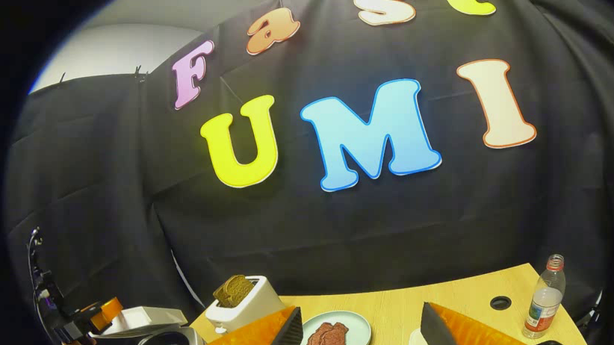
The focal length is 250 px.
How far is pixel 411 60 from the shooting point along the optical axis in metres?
0.567

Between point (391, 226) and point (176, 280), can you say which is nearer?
point (391, 226)

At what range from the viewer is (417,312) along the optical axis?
0.438 meters

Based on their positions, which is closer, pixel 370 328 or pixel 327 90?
pixel 370 328

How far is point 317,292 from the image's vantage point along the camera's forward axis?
0.728 m

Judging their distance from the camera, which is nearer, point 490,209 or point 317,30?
point 490,209

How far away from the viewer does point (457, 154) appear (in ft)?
1.753

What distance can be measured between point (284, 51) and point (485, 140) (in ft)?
2.246

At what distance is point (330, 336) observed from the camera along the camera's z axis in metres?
0.438

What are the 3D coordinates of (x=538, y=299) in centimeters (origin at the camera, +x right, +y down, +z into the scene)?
(37.3, 22.4, 19.5)

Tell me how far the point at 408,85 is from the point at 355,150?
0.256 m

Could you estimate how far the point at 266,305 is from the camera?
0.545 meters

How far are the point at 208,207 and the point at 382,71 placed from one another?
791 millimetres

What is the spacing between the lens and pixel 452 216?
546 mm

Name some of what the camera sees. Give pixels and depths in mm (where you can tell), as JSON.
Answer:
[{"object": "water bottle", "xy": [545, 296]}, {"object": "wooden table", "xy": [386, 308], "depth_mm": 504}, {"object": "white toaster", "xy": [249, 304], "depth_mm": 488}]

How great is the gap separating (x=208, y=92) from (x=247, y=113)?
24.0cm

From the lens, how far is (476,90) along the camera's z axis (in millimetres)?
498

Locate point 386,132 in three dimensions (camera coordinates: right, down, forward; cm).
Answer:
(20.7, -12.6, 61.0)
